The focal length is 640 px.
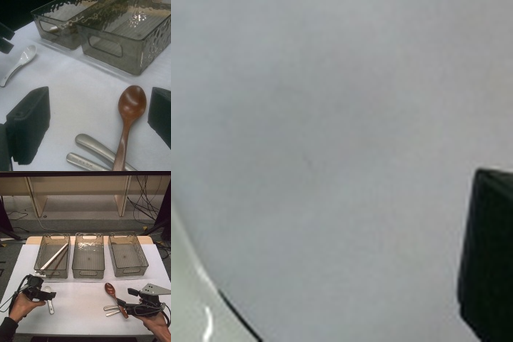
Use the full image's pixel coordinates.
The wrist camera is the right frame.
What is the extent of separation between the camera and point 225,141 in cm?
17.1

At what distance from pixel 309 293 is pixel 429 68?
0.076m

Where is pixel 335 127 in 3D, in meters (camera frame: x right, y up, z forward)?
(-0.002, 0.012, 0.184)

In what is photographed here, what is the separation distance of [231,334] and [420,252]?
0.189 feet

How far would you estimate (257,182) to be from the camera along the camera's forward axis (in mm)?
172

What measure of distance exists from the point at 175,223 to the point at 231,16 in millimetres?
65

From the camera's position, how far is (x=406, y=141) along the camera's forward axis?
0.623 ft

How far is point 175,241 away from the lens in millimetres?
156

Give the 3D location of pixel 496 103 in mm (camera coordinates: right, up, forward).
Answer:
(43, 20, 203)

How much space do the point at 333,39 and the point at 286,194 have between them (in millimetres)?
49

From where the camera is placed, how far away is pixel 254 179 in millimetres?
172

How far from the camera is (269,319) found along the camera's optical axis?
0.164 meters

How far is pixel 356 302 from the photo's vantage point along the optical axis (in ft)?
0.568

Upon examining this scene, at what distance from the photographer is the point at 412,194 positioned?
0.611ft

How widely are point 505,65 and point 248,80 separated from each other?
7.9 centimetres

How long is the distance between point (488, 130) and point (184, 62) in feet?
0.295

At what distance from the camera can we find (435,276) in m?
0.183

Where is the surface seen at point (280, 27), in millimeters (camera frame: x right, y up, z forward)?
(-18, 42, 186)

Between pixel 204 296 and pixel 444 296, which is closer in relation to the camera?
pixel 204 296
